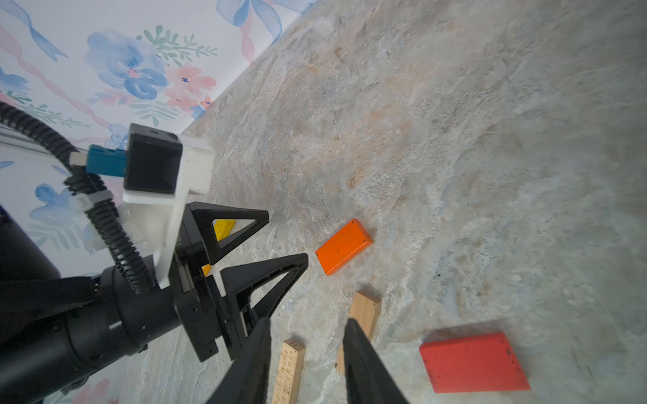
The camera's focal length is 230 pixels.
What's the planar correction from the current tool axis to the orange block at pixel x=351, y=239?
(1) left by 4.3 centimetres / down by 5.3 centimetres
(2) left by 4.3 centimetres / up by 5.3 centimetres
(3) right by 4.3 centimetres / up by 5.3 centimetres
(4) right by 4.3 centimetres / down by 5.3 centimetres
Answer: 4
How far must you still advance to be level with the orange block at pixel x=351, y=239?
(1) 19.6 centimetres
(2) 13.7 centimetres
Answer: 2
